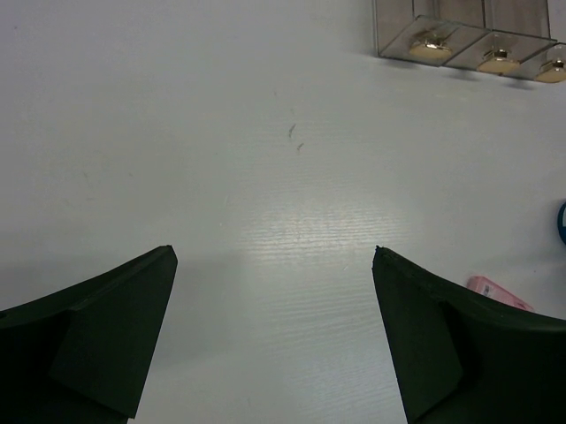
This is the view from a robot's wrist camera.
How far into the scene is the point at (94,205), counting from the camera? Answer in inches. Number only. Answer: 10.6
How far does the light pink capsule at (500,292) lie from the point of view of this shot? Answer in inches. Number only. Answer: 14.0
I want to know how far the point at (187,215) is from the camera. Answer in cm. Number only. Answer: 28.7
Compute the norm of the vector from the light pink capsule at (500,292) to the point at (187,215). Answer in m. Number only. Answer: 0.322
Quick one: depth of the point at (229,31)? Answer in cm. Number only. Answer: 31.5
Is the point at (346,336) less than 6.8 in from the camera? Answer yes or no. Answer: no
